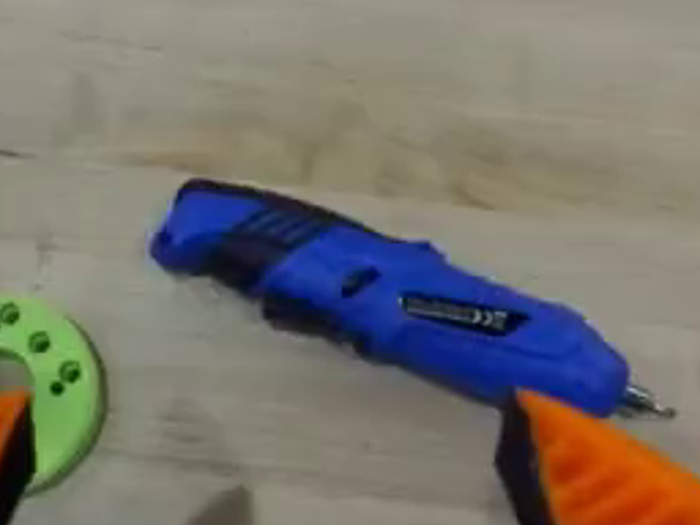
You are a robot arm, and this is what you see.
Input: How far away from the viewer does the point at [233, 17] sit? Use a full sentence.
Output: Relative to the camera, the point at [233, 17] sits at a depth of 48.3 centimeters.
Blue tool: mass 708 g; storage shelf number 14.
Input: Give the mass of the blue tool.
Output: 708 g
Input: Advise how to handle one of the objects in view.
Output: Grip the blue tool around the middle of its body and keep clear of the metal tip.
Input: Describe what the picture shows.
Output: A blue handheld tool with dark grips and a metal tip lies on a pale wooden surface beside part of a lime-green disc with holes, with orange and black gripper fingers at the lower edges.
Input: Please tell me the depth of the screwdriver at [392, 310] as seen from the camera. Use a full sentence.
Output: The range from the camera to the screwdriver at [392, 310] is 40.5 centimeters.
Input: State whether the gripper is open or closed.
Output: Open
